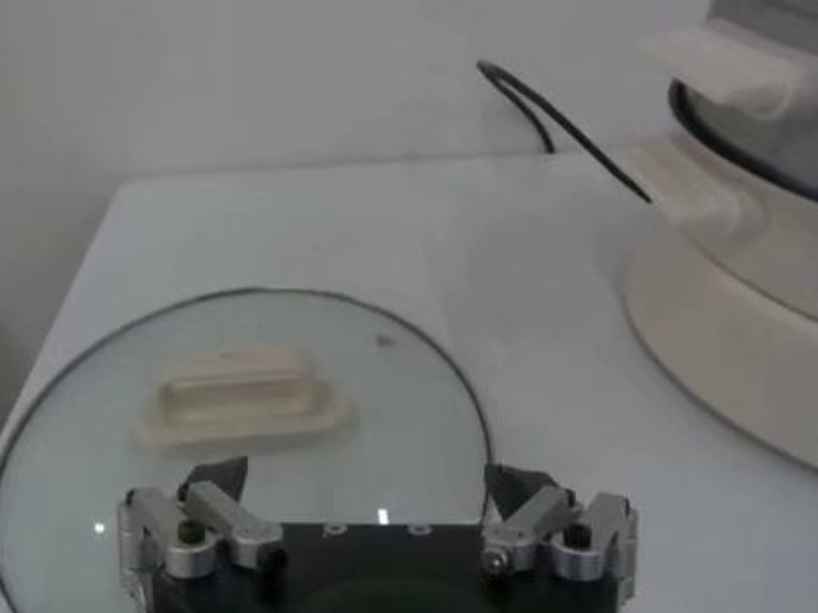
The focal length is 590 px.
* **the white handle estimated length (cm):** 10
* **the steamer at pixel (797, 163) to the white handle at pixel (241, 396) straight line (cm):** 29
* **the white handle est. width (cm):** 5
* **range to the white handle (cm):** 31
